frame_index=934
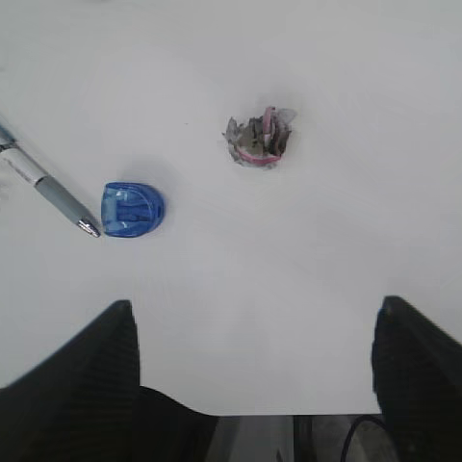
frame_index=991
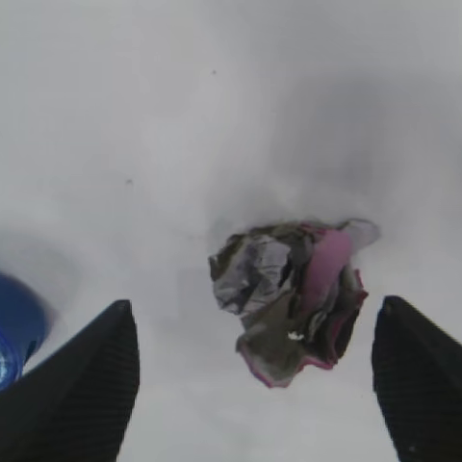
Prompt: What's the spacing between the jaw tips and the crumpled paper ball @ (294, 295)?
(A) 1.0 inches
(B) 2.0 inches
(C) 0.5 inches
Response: (C)

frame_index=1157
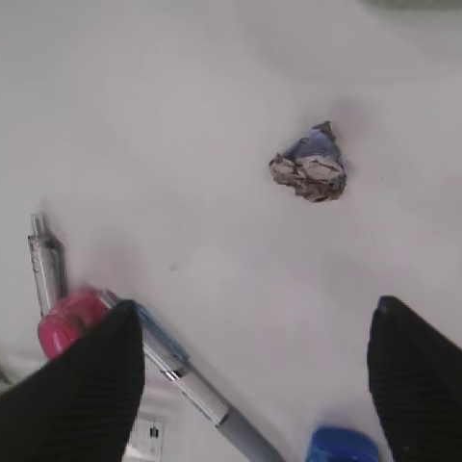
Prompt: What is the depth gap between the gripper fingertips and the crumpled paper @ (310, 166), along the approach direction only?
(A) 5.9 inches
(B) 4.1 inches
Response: (B)

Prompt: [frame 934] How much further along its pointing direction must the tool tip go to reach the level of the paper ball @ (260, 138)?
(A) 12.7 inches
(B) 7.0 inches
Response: (B)

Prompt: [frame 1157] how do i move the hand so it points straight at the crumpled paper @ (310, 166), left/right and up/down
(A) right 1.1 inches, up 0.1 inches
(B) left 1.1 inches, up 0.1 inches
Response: (A)

